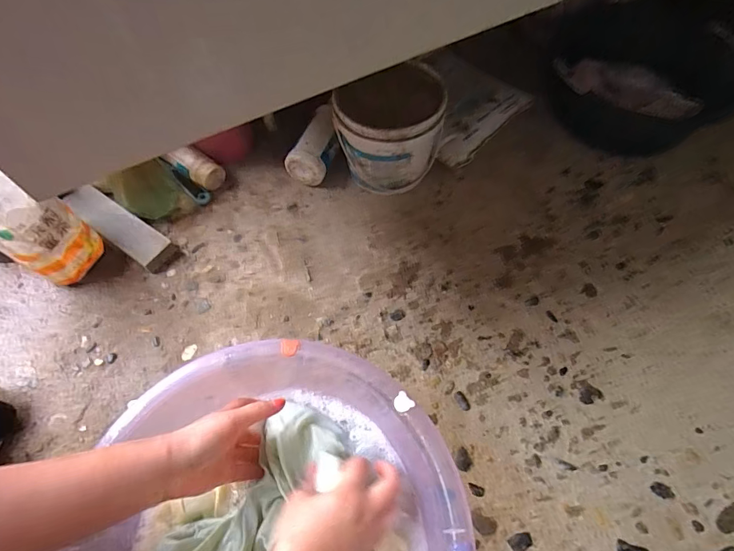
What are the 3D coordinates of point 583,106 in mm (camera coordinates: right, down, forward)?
(372, -291, 698)

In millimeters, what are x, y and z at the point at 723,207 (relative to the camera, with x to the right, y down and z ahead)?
(572, -110, 652)

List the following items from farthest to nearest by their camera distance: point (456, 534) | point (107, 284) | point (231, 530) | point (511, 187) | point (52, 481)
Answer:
point (511, 187), point (107, 284), point (231, 530), point (456, 534), point (52, 481)

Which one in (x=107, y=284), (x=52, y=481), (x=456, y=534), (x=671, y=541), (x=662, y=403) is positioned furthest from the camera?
(x=107, y=284)

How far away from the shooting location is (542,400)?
0.52m

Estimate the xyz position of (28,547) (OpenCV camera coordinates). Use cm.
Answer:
(-23.2, 18.6, 27.8)

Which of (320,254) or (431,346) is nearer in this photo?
(431,346)

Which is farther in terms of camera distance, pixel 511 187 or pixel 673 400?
pixel 511 187

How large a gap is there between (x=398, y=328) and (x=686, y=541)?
0.39 meters

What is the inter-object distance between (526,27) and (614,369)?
60.2cm

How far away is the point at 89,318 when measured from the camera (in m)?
0.58

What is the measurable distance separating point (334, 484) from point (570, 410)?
0.32 m

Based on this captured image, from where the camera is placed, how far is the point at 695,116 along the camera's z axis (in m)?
0.68

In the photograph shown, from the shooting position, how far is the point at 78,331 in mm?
572

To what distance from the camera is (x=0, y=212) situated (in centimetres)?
47.7

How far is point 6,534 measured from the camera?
271 mm

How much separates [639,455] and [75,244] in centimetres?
78.4

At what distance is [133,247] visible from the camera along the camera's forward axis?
1.995ft

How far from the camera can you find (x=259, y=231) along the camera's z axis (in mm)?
657

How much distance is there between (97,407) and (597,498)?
2.026 feet

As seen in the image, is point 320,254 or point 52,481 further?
point 320,254

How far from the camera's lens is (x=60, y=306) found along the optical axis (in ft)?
1.94

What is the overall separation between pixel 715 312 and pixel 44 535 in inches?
30.42
